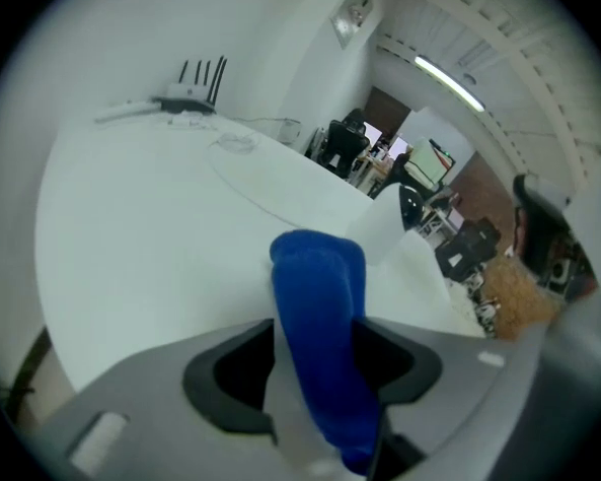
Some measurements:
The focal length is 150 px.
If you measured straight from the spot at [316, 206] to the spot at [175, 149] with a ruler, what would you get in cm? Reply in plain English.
The spot at [316, 206] and the spot at [175, 149] sit about 28.1 cm from each other.

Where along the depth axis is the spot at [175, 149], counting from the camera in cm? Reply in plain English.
Measured from the camera, the spot at [175, 149] is 21.2 cm away.

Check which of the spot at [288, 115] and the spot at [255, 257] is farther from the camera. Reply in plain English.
Of the spot at [288, 115] and the spot at [255, 257], the camera is farther from the spot at [288, 115].

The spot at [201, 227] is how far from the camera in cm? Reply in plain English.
Measured from the camera, the spot at [201, 227] is 13.9 cm away.

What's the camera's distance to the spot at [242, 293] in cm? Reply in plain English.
The camera is separated from the spot at [242, 293] by 11.5 cm.

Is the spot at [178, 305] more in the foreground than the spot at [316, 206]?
yes

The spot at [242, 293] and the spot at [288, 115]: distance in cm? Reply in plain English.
Between the spot at [242, 293] and the spot at [288, 115], the distance is 131.9 cm.

